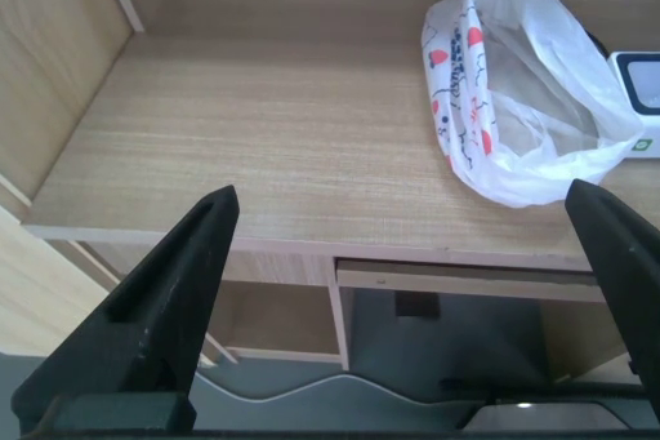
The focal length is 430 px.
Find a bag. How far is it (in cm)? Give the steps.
Location: (516, 105)
Opposite edges: (436, 132), (594, 45)
Span in pixels = √((594 - 436)² + (132 - 45)²) = 180 px
Actual span ≈ 20.1 cm
Distance from the camera = focal length × actual span / span in pixels = 430 × 20.1 / 180 = 48.0 cm
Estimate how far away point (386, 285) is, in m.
0.52
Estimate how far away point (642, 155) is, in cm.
46.2
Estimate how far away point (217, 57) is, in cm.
54.8
